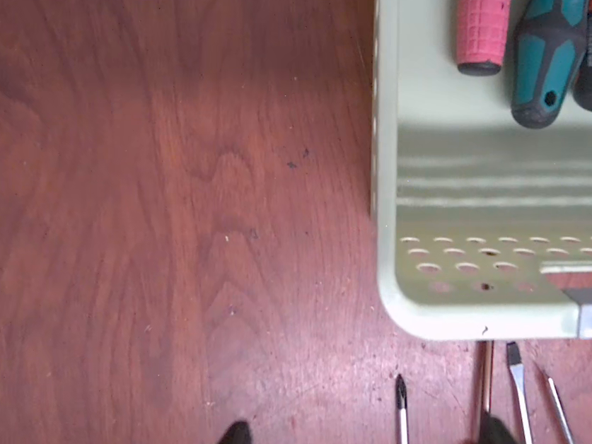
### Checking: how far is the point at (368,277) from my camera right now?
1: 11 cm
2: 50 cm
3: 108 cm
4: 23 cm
4

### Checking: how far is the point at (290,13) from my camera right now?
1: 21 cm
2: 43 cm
1

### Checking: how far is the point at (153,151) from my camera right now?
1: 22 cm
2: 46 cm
1

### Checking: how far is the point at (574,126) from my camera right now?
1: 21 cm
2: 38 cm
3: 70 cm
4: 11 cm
1

